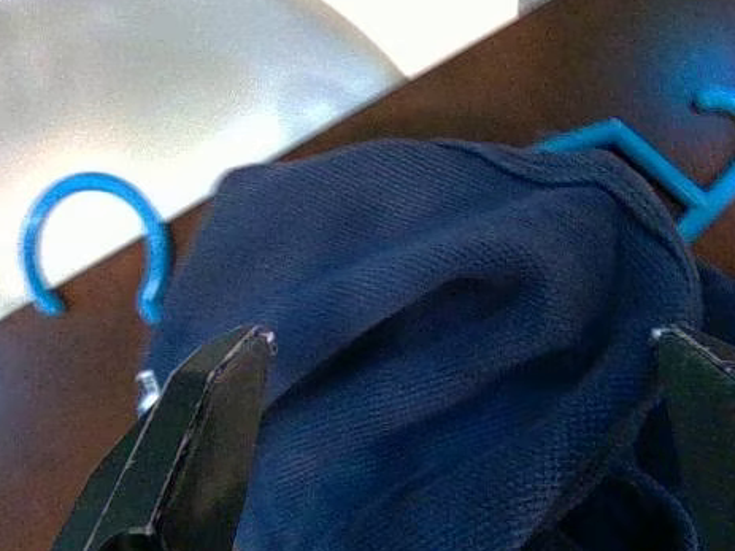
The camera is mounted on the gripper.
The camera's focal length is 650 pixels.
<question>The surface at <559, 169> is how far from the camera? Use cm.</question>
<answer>13.9cm</answer>
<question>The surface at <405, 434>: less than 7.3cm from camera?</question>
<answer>no</answer>
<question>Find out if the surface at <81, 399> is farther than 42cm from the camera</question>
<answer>no</answer>
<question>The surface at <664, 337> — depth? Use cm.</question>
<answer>10.0cm</answer>
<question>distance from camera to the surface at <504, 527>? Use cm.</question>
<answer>10.3cm</answer>
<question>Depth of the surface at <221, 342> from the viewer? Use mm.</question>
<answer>101mm</answer>
